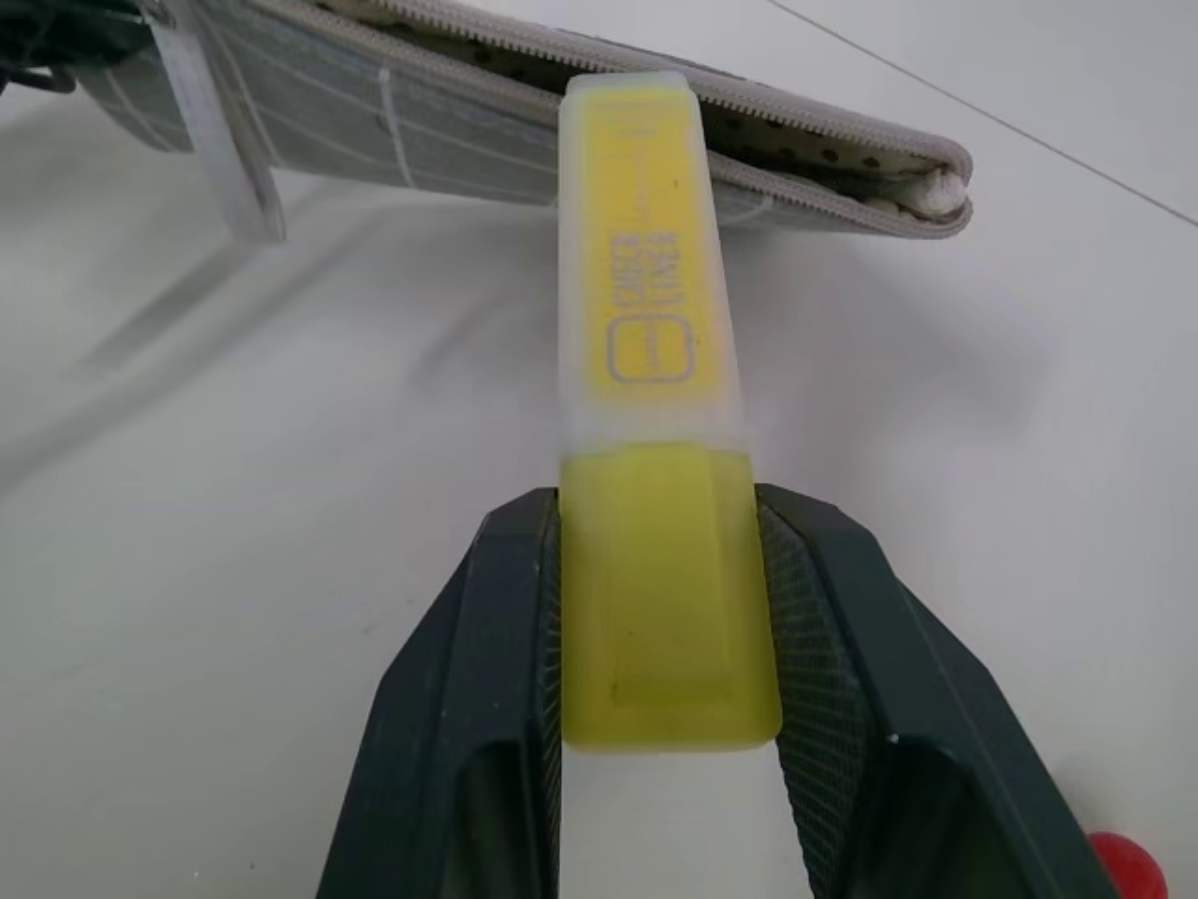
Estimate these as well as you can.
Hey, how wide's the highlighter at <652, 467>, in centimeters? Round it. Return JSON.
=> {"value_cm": 2}
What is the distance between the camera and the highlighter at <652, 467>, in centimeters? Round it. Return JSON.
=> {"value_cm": 9}
